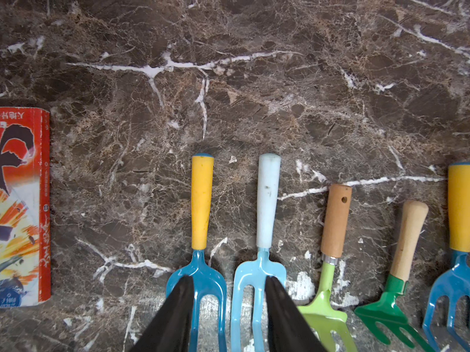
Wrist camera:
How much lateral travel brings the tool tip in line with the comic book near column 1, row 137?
left: 0.250 m
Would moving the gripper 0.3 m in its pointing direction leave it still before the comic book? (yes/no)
no
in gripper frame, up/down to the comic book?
up: 0.025 m
